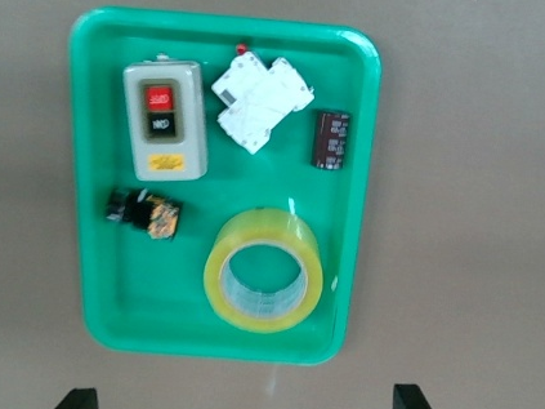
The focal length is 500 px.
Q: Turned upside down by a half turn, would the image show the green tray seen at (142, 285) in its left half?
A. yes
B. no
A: B
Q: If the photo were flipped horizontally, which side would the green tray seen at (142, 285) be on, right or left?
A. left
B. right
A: B
